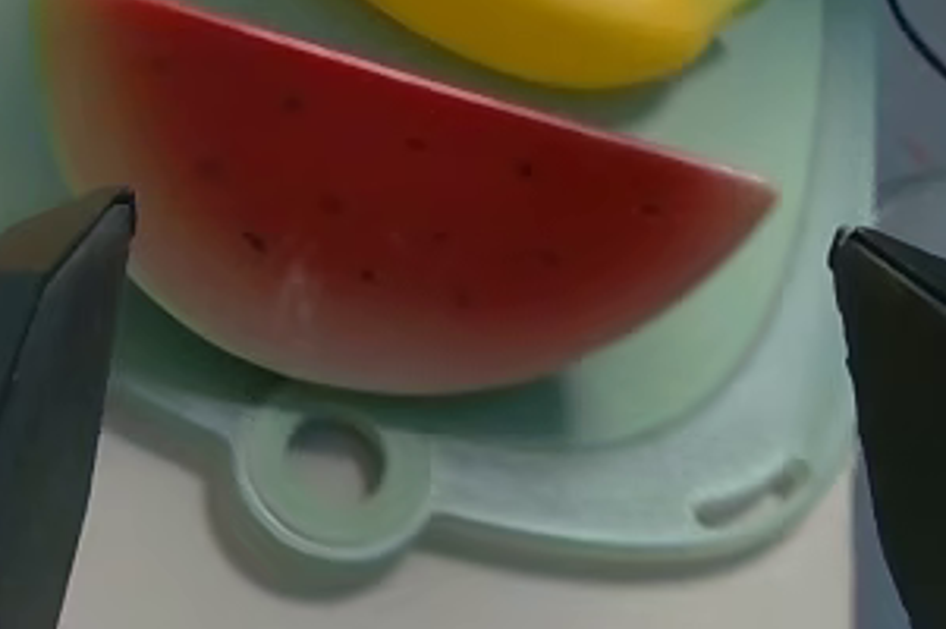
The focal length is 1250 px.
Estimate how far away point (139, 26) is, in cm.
19.3
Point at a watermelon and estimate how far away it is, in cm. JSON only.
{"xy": [363, 228], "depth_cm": 21.1}
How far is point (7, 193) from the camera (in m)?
0.26
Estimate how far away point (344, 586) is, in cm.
22.3
